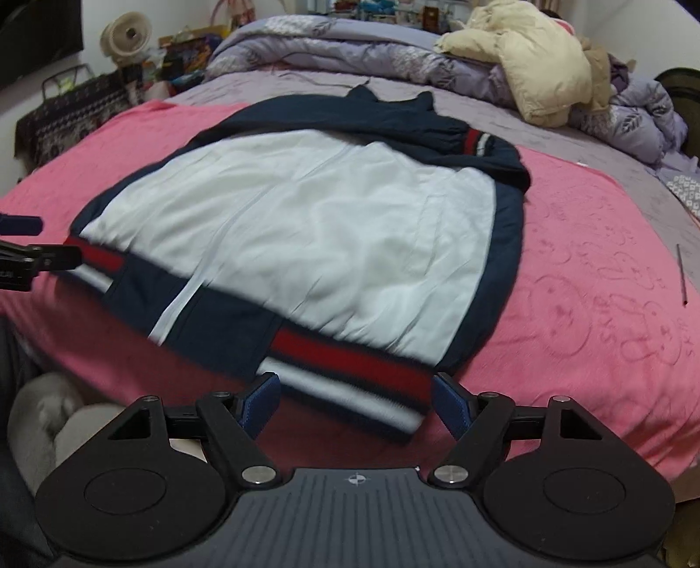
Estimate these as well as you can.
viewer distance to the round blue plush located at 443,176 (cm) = No round blue plush visible.
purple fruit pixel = Not found.
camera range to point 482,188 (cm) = 30.9
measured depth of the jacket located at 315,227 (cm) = 23.1
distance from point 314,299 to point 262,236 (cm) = 6.4
